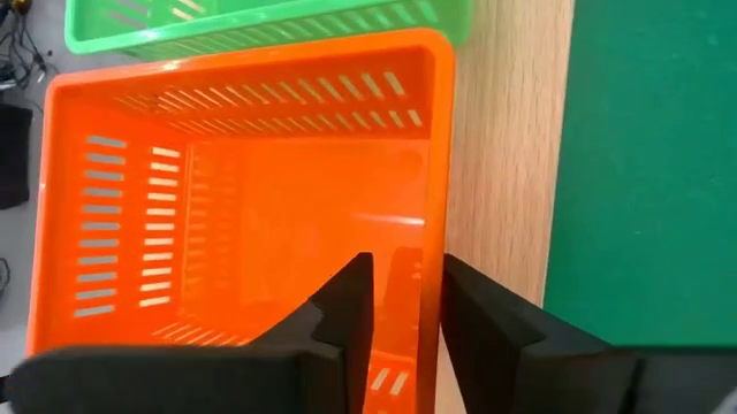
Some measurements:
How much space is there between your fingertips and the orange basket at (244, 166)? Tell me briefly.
Roughly 5in.
